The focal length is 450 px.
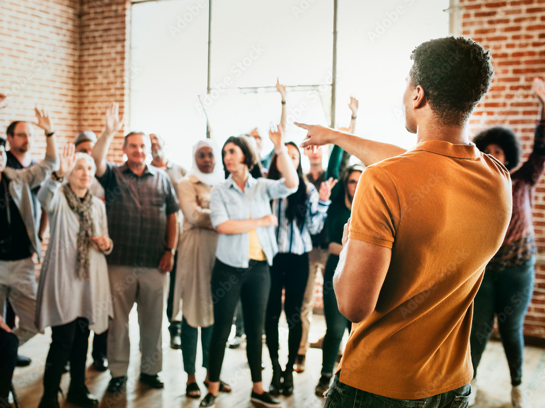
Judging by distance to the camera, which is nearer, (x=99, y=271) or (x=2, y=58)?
(x=99, y=271)

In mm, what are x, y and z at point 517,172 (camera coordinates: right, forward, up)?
(1639, 3055, 208)

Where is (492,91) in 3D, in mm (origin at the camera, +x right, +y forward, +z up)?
(1905, 3955, 979)

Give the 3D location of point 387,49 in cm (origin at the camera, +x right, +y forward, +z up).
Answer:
(111, 439, 149)

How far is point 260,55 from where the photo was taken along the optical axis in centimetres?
494

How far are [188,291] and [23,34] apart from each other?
4.03 metres

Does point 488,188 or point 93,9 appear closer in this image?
point 488,188

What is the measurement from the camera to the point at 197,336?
3054 millimetres

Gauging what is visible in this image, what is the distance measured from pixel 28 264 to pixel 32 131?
9.19 feet

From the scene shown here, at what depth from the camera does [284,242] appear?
304 centimetres

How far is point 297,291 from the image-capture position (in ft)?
10.0

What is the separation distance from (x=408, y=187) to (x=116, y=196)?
8.20 feet

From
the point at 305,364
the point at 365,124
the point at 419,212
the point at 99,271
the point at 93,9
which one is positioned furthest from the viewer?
the point at 93,9

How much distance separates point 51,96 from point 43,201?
11.6ft

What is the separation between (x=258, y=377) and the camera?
2.84 meters

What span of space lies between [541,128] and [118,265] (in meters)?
2.97

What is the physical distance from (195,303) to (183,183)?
2.74 ft

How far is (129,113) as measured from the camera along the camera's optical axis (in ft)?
19.0

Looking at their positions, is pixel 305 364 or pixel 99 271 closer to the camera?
pixel 99 271

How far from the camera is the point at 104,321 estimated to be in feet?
9.16

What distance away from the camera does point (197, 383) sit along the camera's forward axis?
310 centimetres

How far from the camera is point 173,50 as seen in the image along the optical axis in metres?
5.44

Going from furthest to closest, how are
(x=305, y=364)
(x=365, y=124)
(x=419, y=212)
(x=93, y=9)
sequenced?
(x=93, y=9)
(x=365, y=124)
(x=305, y=364)
(x=419, y=212)
